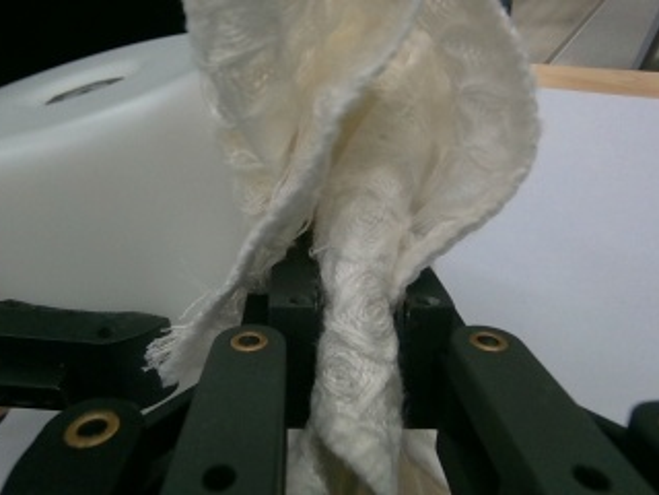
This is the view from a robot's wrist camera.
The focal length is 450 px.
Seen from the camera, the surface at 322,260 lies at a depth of 0.09 m.
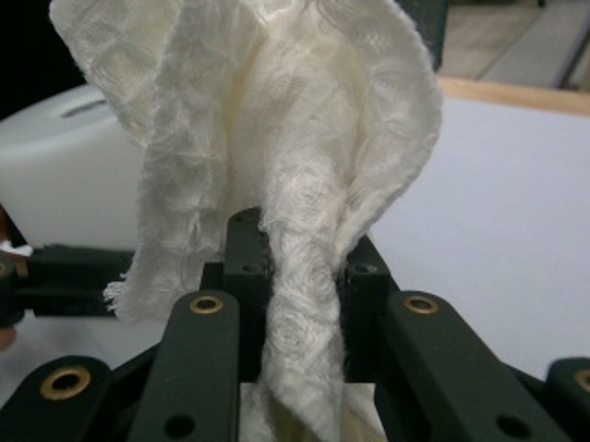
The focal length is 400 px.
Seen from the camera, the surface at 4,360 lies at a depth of 0.23 m.
